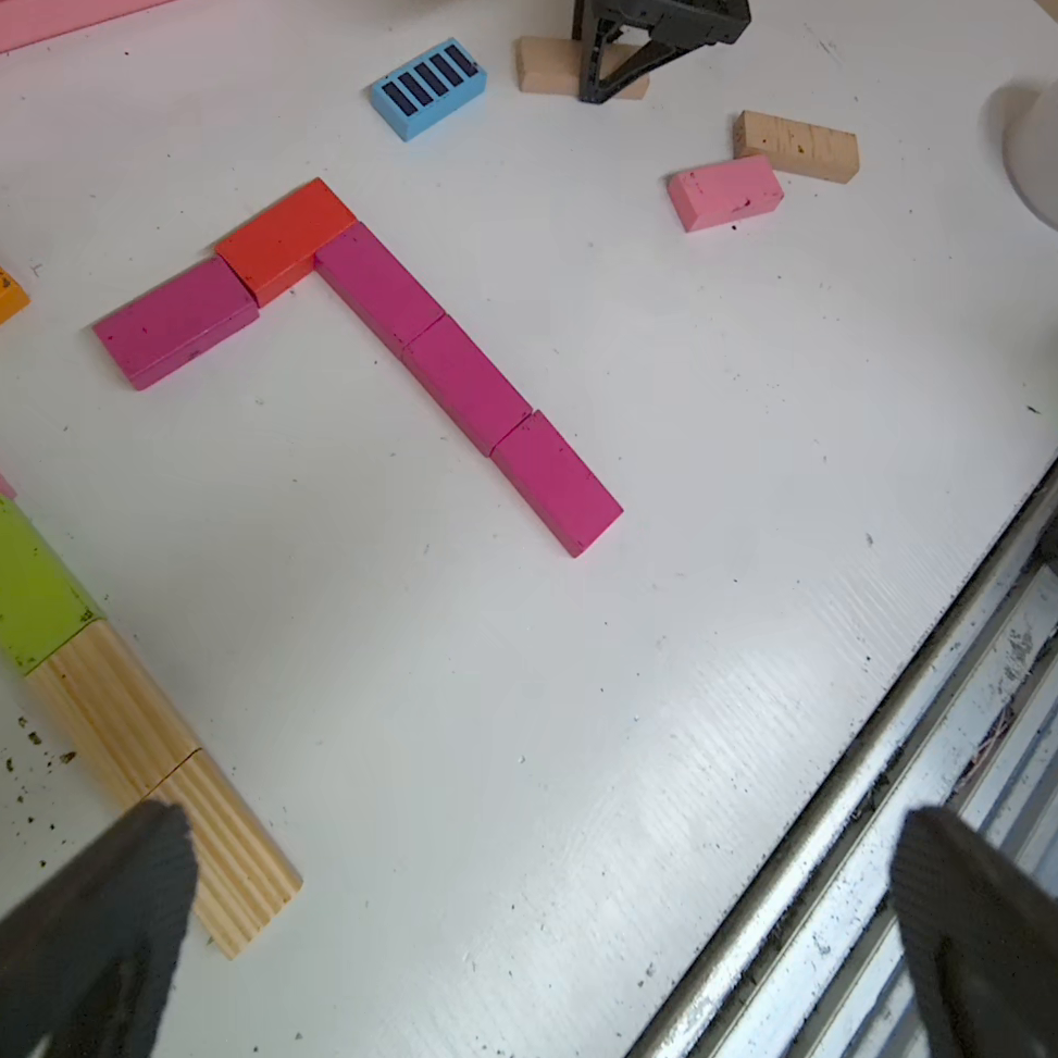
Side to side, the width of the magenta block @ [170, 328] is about 3 cm.
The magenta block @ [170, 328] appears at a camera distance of 31 cm.
